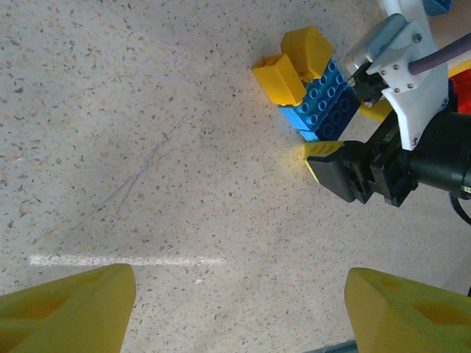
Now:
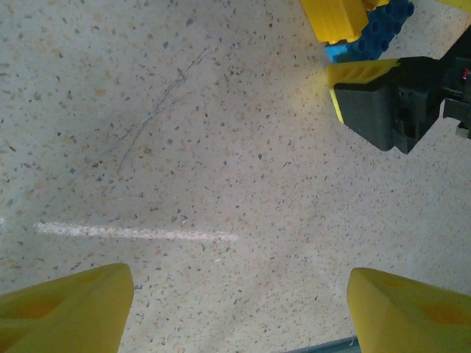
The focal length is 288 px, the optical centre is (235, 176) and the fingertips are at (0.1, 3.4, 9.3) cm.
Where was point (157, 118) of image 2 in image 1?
[148, 170]
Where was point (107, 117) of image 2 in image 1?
[109, 172]
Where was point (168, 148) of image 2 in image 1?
[156, 193]
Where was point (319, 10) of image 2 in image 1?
[269, 83]
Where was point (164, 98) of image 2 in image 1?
[153, 155]
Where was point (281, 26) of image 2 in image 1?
[242, 95]
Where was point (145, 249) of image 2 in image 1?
[138, 274]
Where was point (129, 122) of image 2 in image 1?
[126, 175]
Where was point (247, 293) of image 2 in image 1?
[225, 308]
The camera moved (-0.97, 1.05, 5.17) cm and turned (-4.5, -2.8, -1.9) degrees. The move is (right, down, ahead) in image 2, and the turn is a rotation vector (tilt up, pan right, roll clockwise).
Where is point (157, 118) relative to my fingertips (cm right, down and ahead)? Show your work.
Same point in image 1: (148, 170)
Lens distortion: small
With the camera's turn undone = (148, 170) rotated by (4.5, 2.8, 1.9) degrees = (163, 145)
Disparity in y = 145 - 118 = 27 px
Pixels from centre = 145 - 176 = -31 px
Depth = (focal length * move down - pixels from centre * move ahead) / disparity = (288 * 1.05 - (-31) * 5.17) / 27 = (302.4 - (-160.27)) / 27 = 462.67 / 27 = 17.1 cm
Right of the camera = (x - centre x) * depth / focal length = (157 - 235) * 17.1 / 288 = -4.6 cm
Down from the camera = (y - centre y) * depth / focal length = (118 - 176) * 17.1 / 288 = -3.4 cm
From the fingertips = (right, down, depth) - fingertips = (-4.6, -3.4, 17.1) - (0.1, 3.4, 9.3) = (-4.7, -6.8, 7.8) cm
Would the fingertips close on that exact spot? no
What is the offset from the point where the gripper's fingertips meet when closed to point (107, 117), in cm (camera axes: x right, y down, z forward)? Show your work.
Same point in image 1: (109, 172)
Lens distortion: small
With the camera's turn undone = (109, 172) rotated by (4.5, 2.8, 1.9) degrees = (125, 146)
Disparity in y = 146 - 117 = 29 px
Pixels from centre = 146 - 176 = -30 px
Depth = (focal length * move down - pixels from centre * move ahead) / disparity = (288 * 1.05 - (-30) * 5.17) / 29 = (302.4 - (-155.1)) / 29 = 457.5 / 29 = 15.8 cm
Right of the camera = (x - centre x) * depth / focal length = (107 - 235) * 15.8 / 288 = -7.0 cm
Down from the camera = (y - centre y) * depth / focal length = (117 - 176) * 15.8 / 288 = -3.2 cm
From the fingertips = (right, down, depth) - fingertips = (-7.0, -3.2, 15.8) - (0.1, 3.4, 9.3) = (-7.1, -6.6, 6.5) cm
Would the fingertips close on that exact spot? no
